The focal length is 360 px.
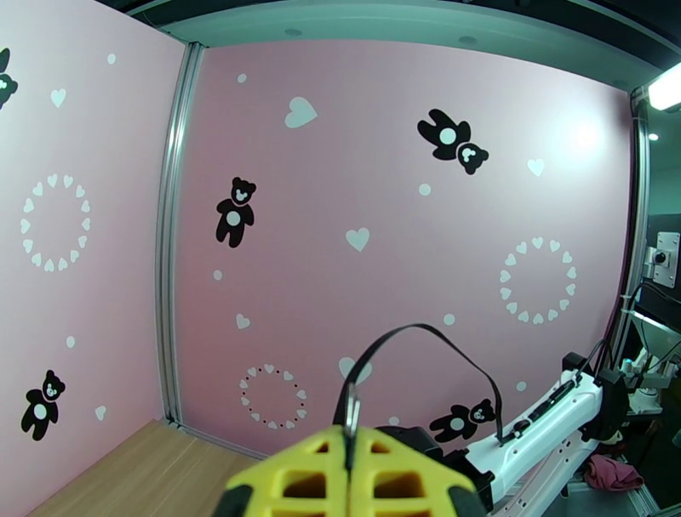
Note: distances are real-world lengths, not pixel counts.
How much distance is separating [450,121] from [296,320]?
51.2 centimetres

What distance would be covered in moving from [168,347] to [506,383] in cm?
79.9

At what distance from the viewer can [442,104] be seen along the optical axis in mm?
627

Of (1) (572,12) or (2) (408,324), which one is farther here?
(1) (572,12)

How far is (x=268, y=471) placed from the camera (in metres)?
0.07

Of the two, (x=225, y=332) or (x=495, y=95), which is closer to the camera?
(x=495, y=95)

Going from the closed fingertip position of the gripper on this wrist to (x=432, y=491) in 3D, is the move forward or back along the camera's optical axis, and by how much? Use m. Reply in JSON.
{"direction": "back", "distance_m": 0.030}

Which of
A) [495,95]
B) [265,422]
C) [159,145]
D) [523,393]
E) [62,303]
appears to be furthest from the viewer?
[265,422]

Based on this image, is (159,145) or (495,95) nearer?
(495,95)

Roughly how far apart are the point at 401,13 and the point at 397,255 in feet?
7.47

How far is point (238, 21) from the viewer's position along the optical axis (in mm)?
2304

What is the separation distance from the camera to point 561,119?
0.57m

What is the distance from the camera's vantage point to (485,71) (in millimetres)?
598

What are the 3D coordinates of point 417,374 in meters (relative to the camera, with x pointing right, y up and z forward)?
(0.143, -0.221, 0.703)

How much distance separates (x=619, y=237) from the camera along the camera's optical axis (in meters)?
0.57

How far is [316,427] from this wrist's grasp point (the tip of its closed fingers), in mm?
748

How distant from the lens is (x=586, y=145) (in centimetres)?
56.7

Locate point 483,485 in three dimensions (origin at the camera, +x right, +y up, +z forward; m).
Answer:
(0.133, -0.215, 0.280)

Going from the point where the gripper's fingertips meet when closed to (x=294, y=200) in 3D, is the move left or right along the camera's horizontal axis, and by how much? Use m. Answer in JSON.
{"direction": "left", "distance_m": 0.111}

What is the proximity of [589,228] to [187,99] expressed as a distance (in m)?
0.94

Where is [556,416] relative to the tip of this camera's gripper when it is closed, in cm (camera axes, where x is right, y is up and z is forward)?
(22.9, -11.7, 22.6)

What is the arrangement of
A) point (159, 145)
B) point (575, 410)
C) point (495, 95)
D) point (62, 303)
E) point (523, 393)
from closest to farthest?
point (575, 410)
point (62, 303)
point (495, 95)
point (523, 393)
point (159, 145)

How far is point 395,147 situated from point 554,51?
227.8cm

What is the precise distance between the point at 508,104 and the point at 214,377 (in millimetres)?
897

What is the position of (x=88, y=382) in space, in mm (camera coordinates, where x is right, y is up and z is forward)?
(-537, -238, 551)

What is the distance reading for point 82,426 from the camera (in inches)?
20.23

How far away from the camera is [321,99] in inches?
26.62
